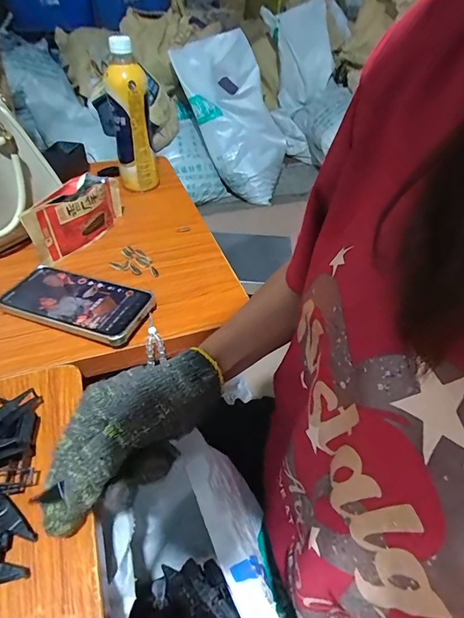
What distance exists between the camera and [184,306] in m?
0.458

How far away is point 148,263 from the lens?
516mm

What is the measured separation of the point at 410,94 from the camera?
182mm

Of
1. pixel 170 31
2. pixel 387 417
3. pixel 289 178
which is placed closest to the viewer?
pixel 387 417

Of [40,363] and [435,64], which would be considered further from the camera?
[40,363]

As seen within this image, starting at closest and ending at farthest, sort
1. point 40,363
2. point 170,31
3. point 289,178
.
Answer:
point 40,363 → point 170,31 → point 289,178

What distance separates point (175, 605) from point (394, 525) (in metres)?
0.400

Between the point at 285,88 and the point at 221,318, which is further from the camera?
the point at 285,88

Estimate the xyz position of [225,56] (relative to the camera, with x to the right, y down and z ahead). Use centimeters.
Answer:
(-2.5, -100.5, 152.6)

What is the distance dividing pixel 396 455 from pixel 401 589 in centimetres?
5.8

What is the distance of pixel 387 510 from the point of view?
167mm

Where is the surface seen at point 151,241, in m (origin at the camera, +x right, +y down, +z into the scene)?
(-0.116, -0.097, 0.554)

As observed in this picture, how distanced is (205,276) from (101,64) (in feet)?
4.978

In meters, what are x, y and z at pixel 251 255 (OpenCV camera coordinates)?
(0.066, -0.183, 1.309)

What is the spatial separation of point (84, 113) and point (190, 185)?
536 millimetres

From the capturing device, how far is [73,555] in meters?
0.274

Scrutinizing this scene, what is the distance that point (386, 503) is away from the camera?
0.167 meters

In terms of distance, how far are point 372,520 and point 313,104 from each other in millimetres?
2269

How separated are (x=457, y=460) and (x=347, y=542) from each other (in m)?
0.085

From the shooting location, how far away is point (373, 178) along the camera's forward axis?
0.666 feet

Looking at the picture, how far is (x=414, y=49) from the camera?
18.1cm

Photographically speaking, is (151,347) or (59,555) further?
(151,347)

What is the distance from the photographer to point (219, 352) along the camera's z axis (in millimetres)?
320
